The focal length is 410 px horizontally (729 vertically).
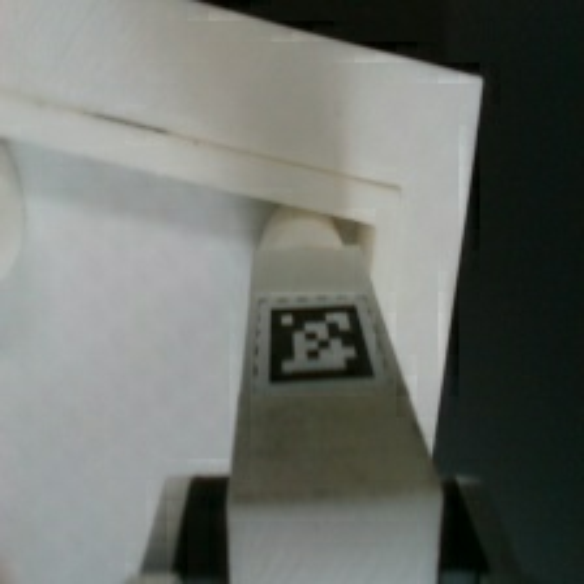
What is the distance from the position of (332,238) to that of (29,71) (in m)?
0.089

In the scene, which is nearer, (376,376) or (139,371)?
(376,376)

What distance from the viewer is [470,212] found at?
6.00 inches

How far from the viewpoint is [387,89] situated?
0.117 metres

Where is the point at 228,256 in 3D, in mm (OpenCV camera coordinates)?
(-25, -6, 150)

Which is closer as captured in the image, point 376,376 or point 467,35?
point 376,376

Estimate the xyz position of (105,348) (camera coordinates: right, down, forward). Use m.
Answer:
(-0.071, 0.013, 0.154)

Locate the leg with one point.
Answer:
[327, 431]

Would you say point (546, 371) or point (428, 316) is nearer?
point (428, 316)

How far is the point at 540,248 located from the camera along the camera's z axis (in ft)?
0.512

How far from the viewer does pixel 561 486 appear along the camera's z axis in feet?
0.575

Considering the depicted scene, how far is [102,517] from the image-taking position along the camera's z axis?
0.545 ft

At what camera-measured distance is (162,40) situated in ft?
0.368

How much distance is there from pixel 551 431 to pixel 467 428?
35mm

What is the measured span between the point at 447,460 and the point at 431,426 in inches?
1.70

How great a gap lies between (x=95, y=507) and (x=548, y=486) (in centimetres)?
18.8

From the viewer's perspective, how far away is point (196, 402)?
159mm

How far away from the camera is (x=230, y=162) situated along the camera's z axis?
11.9 cm
